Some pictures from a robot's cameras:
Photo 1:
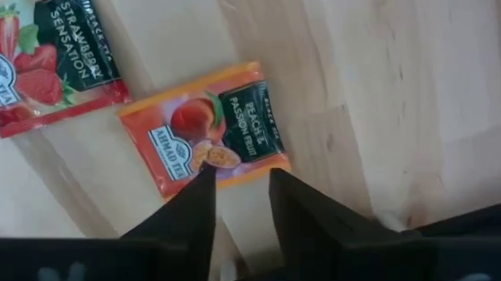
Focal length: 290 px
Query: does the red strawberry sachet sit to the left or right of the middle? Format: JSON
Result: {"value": "left"}
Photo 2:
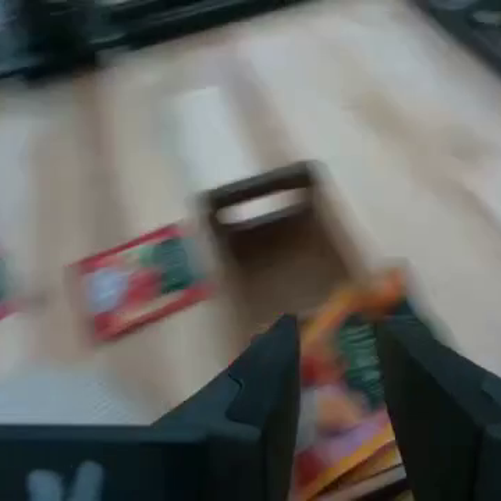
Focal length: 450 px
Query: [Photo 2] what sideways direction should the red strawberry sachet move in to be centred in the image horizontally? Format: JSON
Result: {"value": "right"}
